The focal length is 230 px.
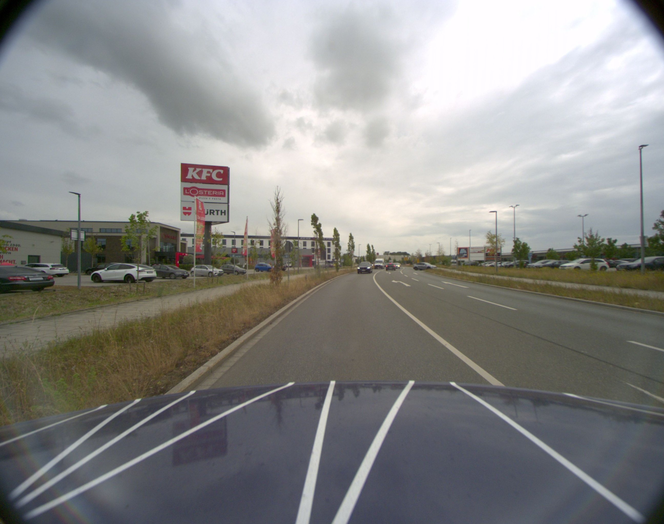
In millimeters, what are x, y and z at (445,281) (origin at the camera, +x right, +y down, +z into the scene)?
(9715, 1460, 20108)

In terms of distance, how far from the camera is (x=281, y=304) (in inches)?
351

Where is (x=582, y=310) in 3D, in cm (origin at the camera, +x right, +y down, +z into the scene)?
(889, 162, 833)

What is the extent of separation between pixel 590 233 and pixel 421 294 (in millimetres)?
24184

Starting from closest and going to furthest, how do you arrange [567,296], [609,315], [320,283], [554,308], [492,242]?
[609,315] < [554,308] < [567,296] < [320,283] < [492,242]

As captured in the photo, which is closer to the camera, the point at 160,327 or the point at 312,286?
the point at 160,327

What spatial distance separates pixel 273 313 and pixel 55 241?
42.6 meters

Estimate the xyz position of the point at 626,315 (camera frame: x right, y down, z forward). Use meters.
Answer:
(9.43, 1.64, 7.51)

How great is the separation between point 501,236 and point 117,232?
62729 millimetres

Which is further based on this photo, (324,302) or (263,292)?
(263,292)

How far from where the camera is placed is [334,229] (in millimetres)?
33453

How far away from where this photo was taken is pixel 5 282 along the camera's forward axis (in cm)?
1151

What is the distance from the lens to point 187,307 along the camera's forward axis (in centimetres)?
852

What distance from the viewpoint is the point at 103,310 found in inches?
294

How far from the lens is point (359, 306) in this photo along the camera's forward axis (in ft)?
28.7

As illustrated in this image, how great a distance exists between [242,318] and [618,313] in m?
12.1

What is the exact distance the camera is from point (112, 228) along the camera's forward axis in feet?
151

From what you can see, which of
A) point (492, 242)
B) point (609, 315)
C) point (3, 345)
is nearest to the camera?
point (3, 345)

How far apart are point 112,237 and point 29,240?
15.2 metres

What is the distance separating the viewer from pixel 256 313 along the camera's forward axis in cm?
721

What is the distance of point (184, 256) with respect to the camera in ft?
147

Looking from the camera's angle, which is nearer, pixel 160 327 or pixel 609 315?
pixel 160 327

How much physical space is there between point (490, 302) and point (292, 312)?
8078 mm
